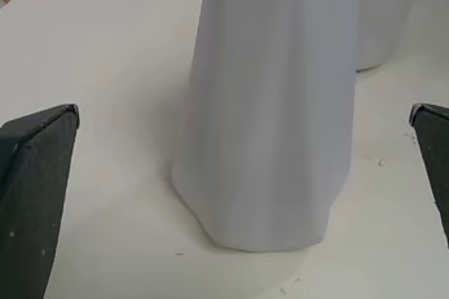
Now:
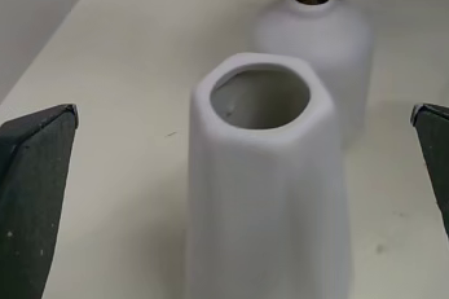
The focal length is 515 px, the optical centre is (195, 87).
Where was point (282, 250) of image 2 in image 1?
[278, 87]
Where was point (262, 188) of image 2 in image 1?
[270, 6]
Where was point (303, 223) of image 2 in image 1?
[305, 63]
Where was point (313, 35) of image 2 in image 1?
out of view
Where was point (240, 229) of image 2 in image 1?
[240, 54]
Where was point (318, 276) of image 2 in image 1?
[310, 135]
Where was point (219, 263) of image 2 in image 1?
[213, 95]
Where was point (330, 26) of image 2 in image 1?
out of view
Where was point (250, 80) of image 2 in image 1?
out of view
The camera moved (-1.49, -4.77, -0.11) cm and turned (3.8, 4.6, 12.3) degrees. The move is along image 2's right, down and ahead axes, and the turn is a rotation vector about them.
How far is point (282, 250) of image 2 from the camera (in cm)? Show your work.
Same point in image 1: (278, 87)
Lens distortion: small
With the camera's turn undone = (278, 87) rotated by (-3.8, -4.6, -12.3) degrees = (238, 108)
Parallax in y = 108 - 250 = -142 px
Pixels from centre = 108 - 87 = 21 px
Depth = (focal length · move down - pixels from centre · move ahead) / parallax = (515 · (-4.77) - 21 · (-0.11)) / (-142) = (-2456.55 - (-2.31)) / (-142) = -2454.24 / (-142) = 17.3 cm
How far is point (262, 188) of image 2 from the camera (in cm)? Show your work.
Same point in image 1: (270, 6)
Lens distortion: small
With the camera's turn undone = (270, 6) rotated by (-3.8, -4.6, -12.3) degrees = (213, 31)
Parallax in y = 31 - 188 = -157 px
Pixels from centre = 31 - 87 = -56 px
Depth = (focal length · move down - pixels from centre · move ahead) / parallax = (515 · (-4.77) - (-56) · (-0.11)) / (-157) = (-2456.55 - 6.16) / (-157) = -2462.71 / (-157) = 15.7 cm
